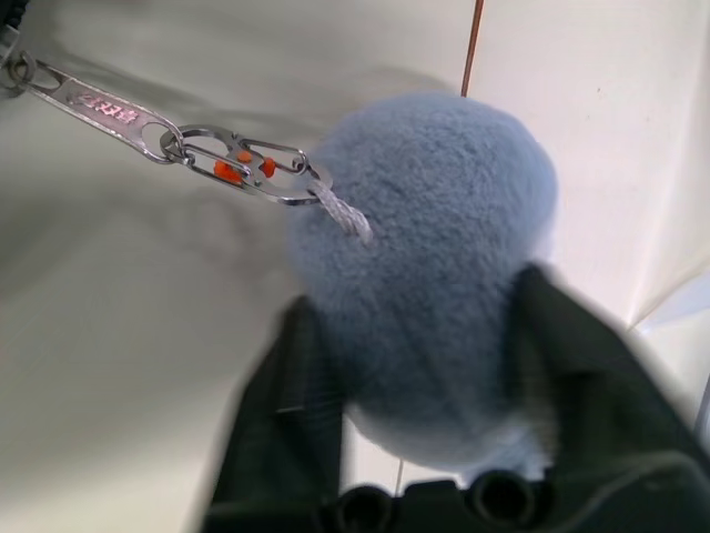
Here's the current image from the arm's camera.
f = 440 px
Input: Determine whether the fluffy grey pompom at 426,268 is located at a distance greater than 12cm from the camera.
A) No B) Yes
Output: A
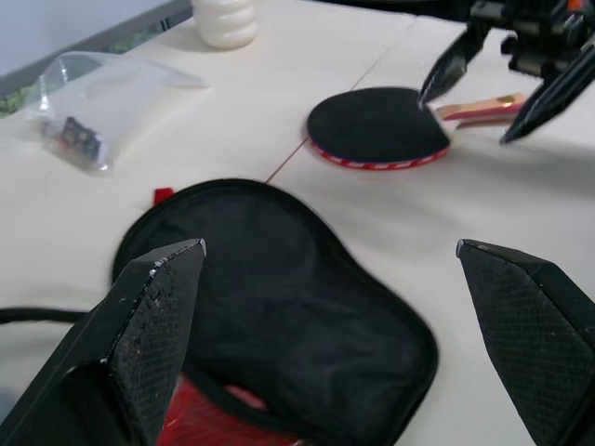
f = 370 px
Input: Determine whether the table tennis paddle at 377,124 is located at a distance greater than 100cm from the camera.
A) Yes B) No
Output: B
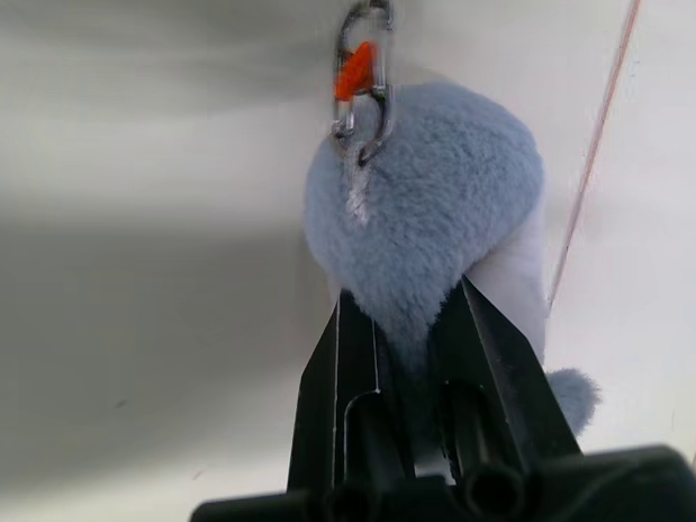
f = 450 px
Input: Determine whether the metal clip at 362,74 is located at a distance greater than 20cm from the camera.
A) Yes B) No
Output: B
